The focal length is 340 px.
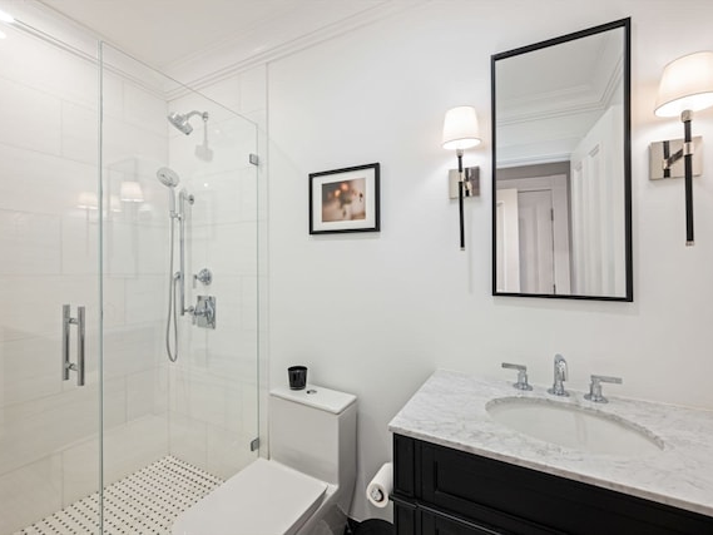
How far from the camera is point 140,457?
177 centimetres

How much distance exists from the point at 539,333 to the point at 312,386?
1.09 meters

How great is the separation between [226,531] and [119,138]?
1.78 m

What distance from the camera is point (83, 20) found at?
1768mm

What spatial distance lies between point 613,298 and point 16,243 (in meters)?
2.49

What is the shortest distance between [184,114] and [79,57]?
64cm

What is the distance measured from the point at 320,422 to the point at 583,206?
54.9 inches

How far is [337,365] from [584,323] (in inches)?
42.2

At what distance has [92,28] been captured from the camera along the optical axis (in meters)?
1.83

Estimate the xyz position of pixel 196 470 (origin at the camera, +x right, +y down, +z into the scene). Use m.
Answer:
(-0.89, 1.12, 1.83)

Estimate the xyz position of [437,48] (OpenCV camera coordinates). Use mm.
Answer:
(351, -956, 1481)

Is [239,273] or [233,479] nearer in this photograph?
[233,479]

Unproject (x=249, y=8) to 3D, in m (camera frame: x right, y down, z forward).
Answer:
(-0.55, -1.34, 1.72)

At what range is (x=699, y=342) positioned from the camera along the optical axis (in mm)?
1115

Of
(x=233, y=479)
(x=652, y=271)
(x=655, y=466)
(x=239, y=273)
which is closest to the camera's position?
(x=655, y=466)

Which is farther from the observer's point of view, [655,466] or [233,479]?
[233,479]

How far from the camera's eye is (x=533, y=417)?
120 centimetres

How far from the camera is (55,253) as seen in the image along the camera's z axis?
5.31 ft

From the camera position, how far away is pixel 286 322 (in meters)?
1.86

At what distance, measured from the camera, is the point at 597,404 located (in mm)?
1143

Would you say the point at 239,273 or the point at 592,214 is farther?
the point at 239,273

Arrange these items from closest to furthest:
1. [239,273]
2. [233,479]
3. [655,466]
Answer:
[655,466]
[233,479]
[239,273]

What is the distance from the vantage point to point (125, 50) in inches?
80.0
